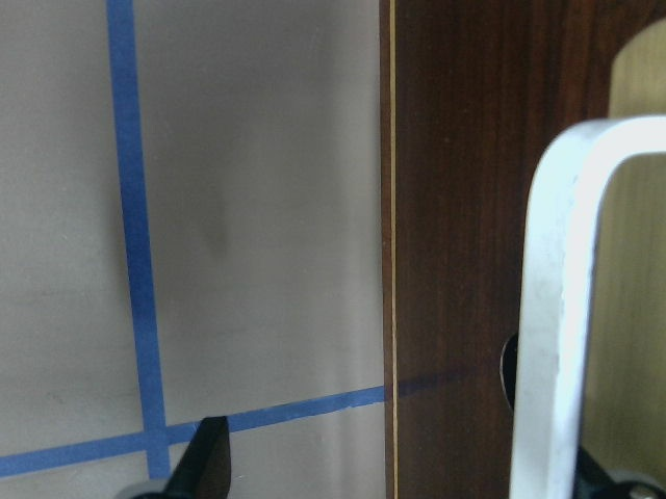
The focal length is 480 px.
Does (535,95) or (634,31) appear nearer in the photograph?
(634,31)

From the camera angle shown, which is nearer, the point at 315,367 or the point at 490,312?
the point at 490,312

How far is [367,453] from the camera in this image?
279 mm

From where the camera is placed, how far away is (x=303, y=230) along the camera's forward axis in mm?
240

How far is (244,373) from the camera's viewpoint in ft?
0.80

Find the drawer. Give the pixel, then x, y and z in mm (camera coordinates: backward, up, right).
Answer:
[458, 207], at (-191, 18, 49)

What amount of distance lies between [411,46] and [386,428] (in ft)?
0.67

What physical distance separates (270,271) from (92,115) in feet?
0.34

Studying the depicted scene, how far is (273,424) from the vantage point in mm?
254

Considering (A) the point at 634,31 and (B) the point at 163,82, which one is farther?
(B) the point at 163,82

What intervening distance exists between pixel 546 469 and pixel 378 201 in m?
0.16

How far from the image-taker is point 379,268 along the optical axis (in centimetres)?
26.0

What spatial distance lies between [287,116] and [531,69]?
0.377 ft

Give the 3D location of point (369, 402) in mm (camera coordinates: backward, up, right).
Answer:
(-274, -86, 19)

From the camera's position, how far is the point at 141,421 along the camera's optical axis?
0.747 ft

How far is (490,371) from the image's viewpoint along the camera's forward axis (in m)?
0.19

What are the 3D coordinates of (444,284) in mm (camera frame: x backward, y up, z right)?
(-208, -14, 47)

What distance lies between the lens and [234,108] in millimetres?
217
